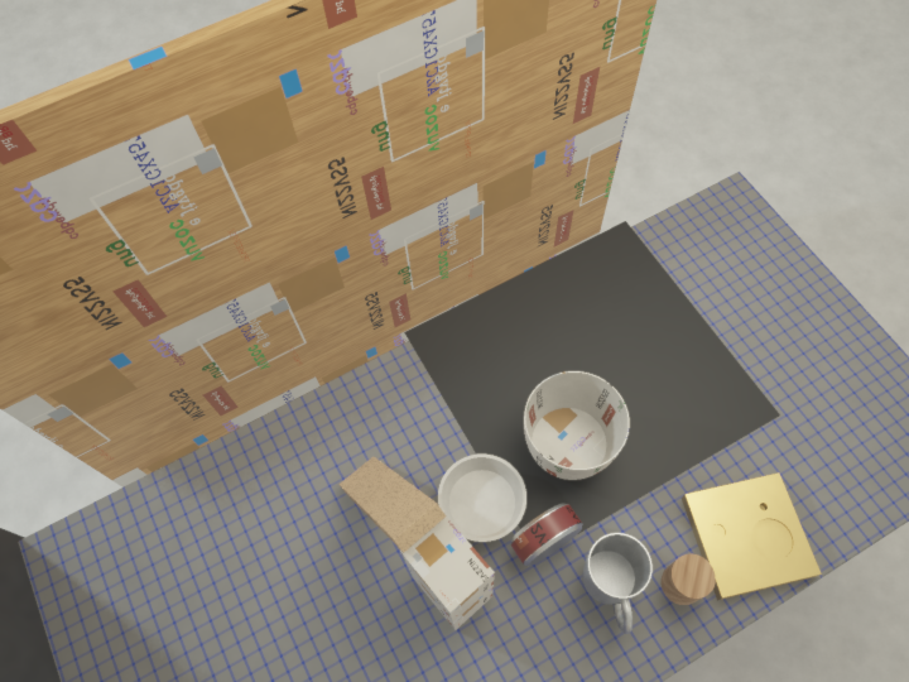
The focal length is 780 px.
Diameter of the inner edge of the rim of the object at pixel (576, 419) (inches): 5 inches
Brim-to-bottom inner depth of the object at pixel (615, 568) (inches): 3 inches
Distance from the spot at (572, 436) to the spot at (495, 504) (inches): 5 inches
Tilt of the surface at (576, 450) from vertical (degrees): 90 deg
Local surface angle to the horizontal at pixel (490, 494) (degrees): 0 deg
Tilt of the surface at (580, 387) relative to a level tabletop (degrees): 83 deg
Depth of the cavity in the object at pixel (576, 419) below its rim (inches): 3 inches
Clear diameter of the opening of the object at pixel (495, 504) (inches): 4 inches
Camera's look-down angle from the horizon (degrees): 64 deg
